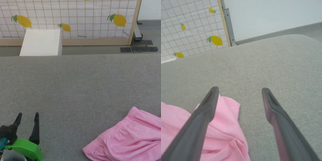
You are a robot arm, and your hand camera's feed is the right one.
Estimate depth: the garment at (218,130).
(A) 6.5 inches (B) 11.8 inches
A
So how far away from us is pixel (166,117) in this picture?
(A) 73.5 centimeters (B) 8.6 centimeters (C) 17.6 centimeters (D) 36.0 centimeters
C
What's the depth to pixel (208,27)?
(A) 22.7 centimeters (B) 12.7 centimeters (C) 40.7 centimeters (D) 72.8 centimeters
D
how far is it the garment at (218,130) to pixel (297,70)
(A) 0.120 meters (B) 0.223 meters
B
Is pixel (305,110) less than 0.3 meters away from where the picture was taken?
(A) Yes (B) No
A
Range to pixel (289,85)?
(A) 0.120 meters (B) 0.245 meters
B
